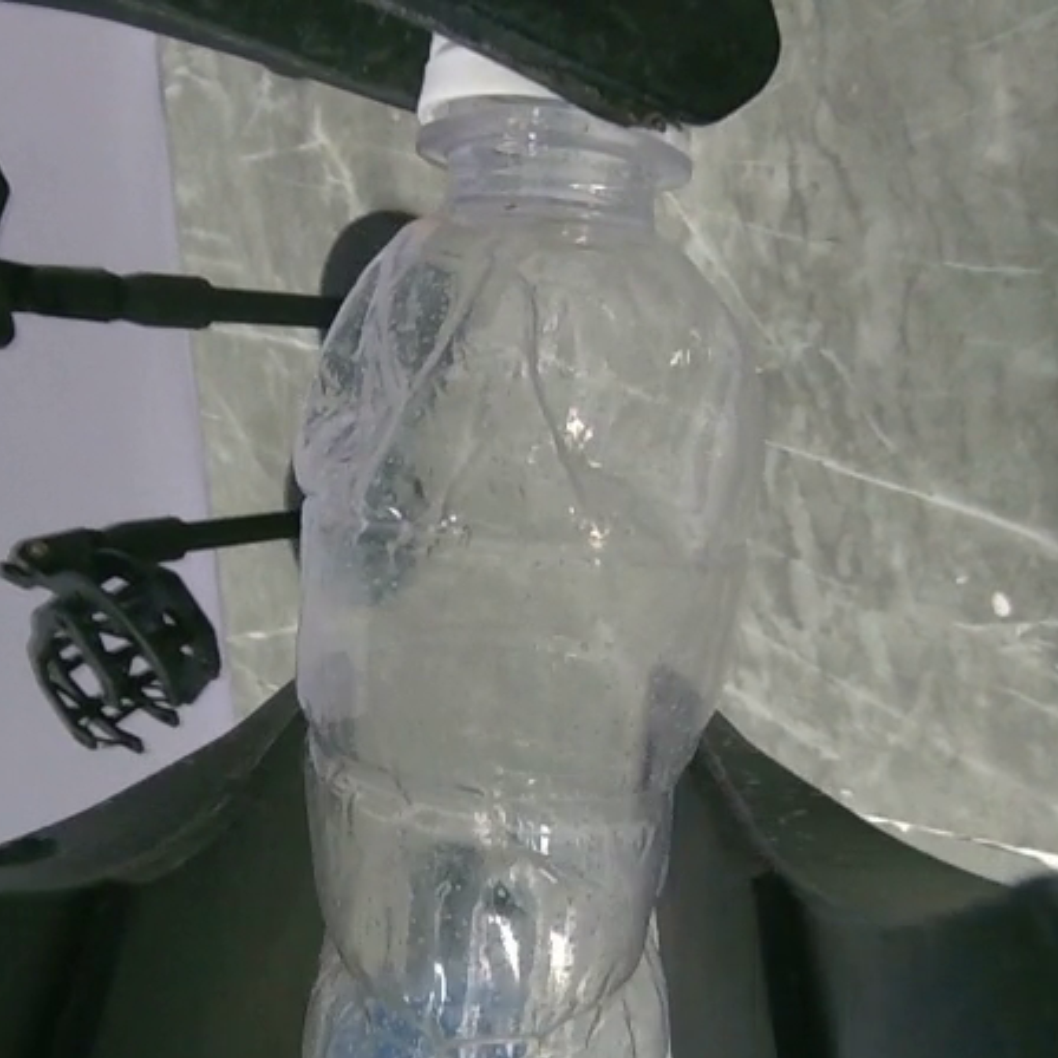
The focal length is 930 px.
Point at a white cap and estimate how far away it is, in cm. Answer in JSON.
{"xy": [461, 72], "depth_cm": 9.8}
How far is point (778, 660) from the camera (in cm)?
36.9
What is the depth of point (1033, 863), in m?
0.310
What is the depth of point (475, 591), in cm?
8.8
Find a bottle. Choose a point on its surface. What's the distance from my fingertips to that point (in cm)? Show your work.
Where the fingertips would meet: pixel (508, 682), depth ≈ 14.9 cm
Bottle: pixel (530, 447), depth ≈ 8.8 cm
Ahead = object depth − fingertip depth = 8.8 − 14.9 = -6.1 cm
Right of the fingertips ≈ 0.5 cm
Down from the fingertips ≈ -3.0 cm
Total distance = √(ahead² + right² + down²) = √((-6.1)² + 0.5² + (-3.0)²) = 6.8 cm
